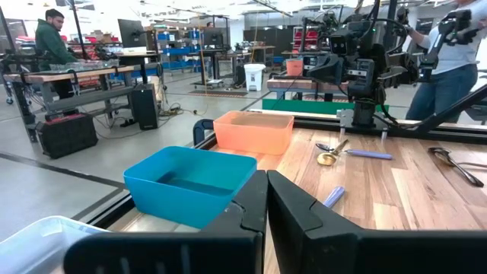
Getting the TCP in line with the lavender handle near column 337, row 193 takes 146 millimeters right and 175 millimeters down.
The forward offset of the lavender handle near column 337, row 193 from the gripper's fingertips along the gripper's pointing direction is 267 millimeters.
